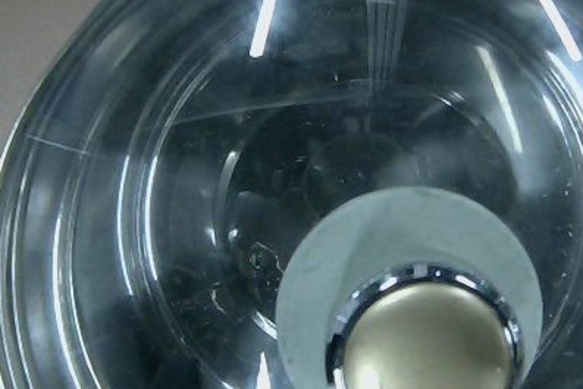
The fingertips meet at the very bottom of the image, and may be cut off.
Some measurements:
[request] What does the arm have to do, in the gripper's frame, to bring its fingertips to the pale round knob near (426, 367)?
[reply] Move the gripper 0.2 inches right, 0.3 inches up and 0.5 inches back.
